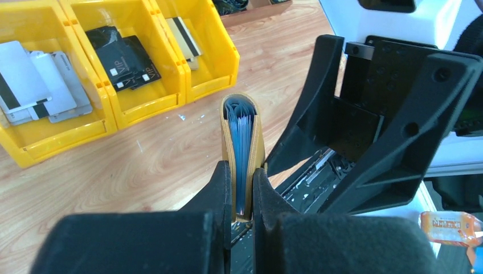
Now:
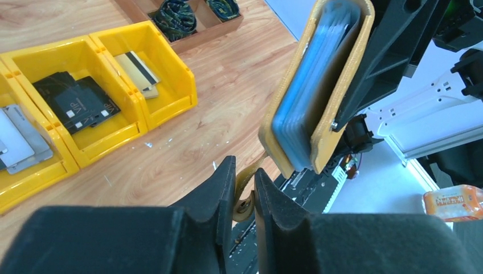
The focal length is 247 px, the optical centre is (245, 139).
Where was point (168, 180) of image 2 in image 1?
[195, 155]
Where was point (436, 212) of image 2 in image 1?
[430, 231]
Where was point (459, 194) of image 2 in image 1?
[457, 220]
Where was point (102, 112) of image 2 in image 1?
[143, 76]
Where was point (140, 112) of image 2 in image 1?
[183, 84]
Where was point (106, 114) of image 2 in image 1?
[147, 79]
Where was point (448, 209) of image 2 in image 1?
[442, 232]
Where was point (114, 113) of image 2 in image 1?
[154, 79]
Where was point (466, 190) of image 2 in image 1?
[465, 218]
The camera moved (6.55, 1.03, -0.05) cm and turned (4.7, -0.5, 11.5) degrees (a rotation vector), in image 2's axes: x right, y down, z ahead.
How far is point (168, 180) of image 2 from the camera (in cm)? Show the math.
Same point in image 1: (195, 155)
Lens distortion: small
Corrected for the turn = (195, 155) rotated by (-4.7, 0.5, -11.5) degrees = (203, 185)
Shift in x = 203 - 168 = 35 px
Pixels from centre = 203 - 245 = -42 px
Depth = (focal length * move right - pixels from centre * move ahead) / shift = (247 * 6.55 - (-42) * (-0.05)) / 35 = (1617.85 - 2.1) / 35 = 1615.75 / 35 = 46.2 cm
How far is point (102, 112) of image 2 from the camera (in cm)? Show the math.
Same point in image 1: (143, 76)
Lens distortion: small
Corrected for the turn = (143, 76) rotated by (-4.7, 0.5, -11.5) degrees = (139, 118)
Shift in x = 139 - 102 = 37 px
Pixels from centre = 139 - 245 = -106 px
Depth = (focal length * move right - pixels from centre * move ahead) / shift = (247 * 6.55 - (-106) * (-0.05)) / 37 = (1617.85 - 5.3) / 37 = 1612.55 / 37 = 43.6 cm
